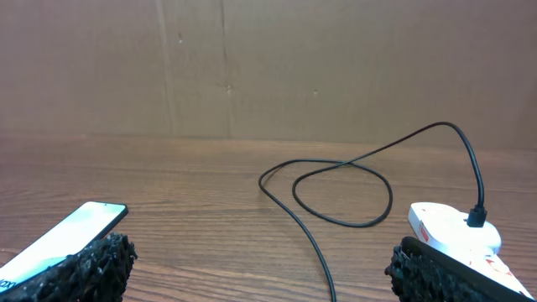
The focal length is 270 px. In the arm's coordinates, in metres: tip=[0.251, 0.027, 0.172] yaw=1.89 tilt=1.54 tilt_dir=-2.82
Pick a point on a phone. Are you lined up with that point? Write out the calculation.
Phone: at (88, 223)
Going straight down, the gripper lands: below the image
Gap right in the image ≈ -0.249 m
Gap up in the image ≈ 0.217 m
Image right, in the arm's axes = (cos(yaw), sin(yaw)) = (cos(1.89), sin(1.89)) = (-0.314, 0.949)
Image up, in the arm's axes = (-sin(yaw), cos(yaw)) = (-0.949, -0.314)
Move = gap right × image right + gap up × image up = -0.249 × (-0.314, 0.949) + 0.217 × (-0.949, -0.314) = (-0.128, -0.304) m
New position = tip + move = (0.251, 0.027) + (-0.128, -0.304) = (0.123, -0.277) m
Distance to move = √((-0.128)² + (-0.304)²) = 0.330 m
Lined up (within 0.02 m)? 0.330 ≥ 0.02, so no
